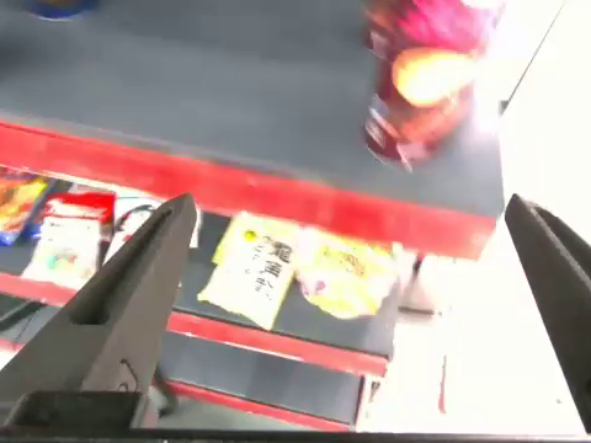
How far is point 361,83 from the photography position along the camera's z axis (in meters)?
0.377

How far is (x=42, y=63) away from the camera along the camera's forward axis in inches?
14.84

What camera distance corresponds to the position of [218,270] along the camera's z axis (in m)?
0.697

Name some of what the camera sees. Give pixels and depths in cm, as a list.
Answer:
- maroon can (430,74): 24.5 cm

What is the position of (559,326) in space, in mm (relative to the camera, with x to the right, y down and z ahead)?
(63, 25, 92)

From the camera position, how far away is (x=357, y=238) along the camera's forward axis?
32.2cm

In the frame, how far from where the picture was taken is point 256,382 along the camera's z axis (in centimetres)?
100.1

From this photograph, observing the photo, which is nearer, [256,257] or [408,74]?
[408,74]

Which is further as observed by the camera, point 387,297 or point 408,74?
point 387,297

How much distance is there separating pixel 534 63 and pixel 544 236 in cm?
68.7

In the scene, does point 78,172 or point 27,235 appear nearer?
point 78,172

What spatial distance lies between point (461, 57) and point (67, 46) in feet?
1.192

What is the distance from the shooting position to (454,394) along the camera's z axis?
3.768 ft

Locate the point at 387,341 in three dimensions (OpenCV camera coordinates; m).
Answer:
(0.152, 0.199, 0.658)

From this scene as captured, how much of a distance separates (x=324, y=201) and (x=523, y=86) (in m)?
0.565

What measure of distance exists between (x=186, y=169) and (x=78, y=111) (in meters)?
0.109

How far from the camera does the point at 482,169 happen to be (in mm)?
315

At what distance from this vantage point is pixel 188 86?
0.364m
